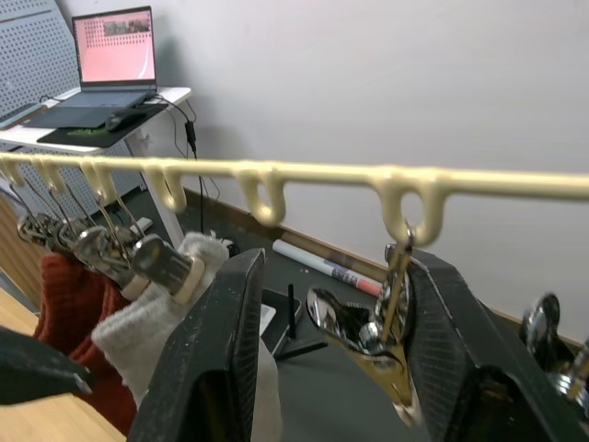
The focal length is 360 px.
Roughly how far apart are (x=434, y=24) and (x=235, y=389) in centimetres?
79.3

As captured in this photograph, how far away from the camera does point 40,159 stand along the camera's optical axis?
0.121 metres

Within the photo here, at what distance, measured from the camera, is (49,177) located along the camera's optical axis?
127mm

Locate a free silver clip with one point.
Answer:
(367,335)

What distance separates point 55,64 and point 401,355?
63.88 inches

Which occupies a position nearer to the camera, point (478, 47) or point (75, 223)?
point (75, 223)

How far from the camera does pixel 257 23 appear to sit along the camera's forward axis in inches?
35.65

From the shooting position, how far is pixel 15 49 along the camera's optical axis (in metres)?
1.205

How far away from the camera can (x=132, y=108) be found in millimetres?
1015

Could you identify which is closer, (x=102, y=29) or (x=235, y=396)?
(x=235, y=396)

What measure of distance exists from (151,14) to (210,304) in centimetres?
123.9

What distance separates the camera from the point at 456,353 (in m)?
0.063

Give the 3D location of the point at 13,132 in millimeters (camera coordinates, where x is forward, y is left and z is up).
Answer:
(1014, 800, 243)

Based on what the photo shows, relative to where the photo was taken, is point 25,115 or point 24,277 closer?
point 24,277

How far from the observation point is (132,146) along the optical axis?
99.7 cm

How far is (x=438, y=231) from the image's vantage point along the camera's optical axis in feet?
0.289

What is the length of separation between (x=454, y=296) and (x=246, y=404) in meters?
0.046

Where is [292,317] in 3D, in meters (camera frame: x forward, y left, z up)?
(0.993, 0.009, -0.273)
